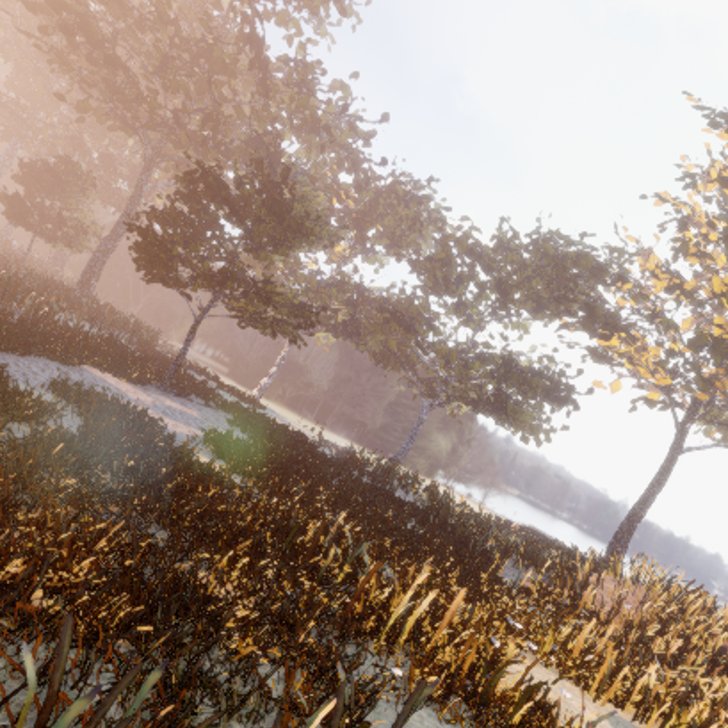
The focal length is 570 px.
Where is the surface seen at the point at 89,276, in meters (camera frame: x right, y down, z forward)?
(-15.61, -4.70, 34.67)

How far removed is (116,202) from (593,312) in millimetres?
42048

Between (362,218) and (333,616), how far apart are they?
1457 inches

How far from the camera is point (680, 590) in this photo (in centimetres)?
1796

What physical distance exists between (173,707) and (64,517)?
121 inches

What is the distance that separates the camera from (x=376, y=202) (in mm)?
42762

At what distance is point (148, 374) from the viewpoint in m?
21.1

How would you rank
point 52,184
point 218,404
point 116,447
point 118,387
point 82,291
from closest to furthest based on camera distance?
1. point 116,447
2. point 118,387
3. point 218,404
4. point 82,291
5. point 52,184

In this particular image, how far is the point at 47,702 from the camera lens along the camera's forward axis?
3143 mm

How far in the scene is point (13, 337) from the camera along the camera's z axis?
1555 centimetres

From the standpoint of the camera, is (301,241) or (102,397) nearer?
(102,397)

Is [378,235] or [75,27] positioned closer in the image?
[75,27]

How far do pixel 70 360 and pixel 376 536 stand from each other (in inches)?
418

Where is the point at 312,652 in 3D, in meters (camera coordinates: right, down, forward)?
(-0.60, 3.37, 6.27)

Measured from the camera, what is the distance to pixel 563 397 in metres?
35.5

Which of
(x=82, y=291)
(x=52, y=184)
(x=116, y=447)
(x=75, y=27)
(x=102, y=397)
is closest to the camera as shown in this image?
(x=116, y=447)

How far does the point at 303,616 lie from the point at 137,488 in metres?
3.14

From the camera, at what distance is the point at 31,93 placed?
161ft

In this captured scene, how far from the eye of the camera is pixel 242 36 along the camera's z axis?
29532 mm

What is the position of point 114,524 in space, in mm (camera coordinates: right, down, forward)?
(-3146, 2065, 7199)

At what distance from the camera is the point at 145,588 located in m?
5.80

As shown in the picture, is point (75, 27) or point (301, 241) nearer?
point (301, 241)

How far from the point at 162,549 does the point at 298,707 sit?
3144 mm
